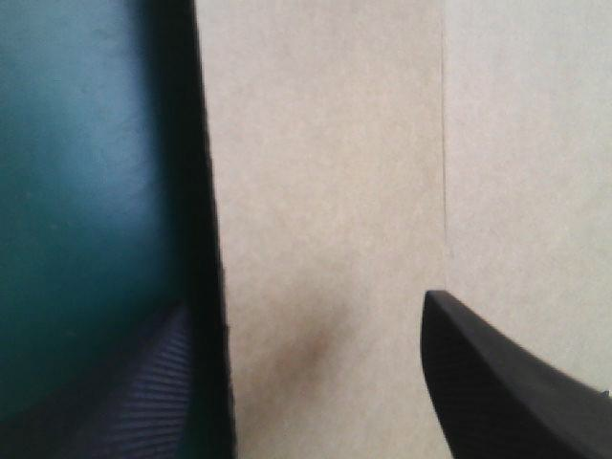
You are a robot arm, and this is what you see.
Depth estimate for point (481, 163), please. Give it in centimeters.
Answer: 18.1 cm
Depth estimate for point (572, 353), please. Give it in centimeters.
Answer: 22.6 cm
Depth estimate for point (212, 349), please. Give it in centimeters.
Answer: 13.4 cm
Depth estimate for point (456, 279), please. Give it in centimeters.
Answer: 18.3 cm
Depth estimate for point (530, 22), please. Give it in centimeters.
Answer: 18.4 cm
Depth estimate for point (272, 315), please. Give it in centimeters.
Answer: 13.0 cm
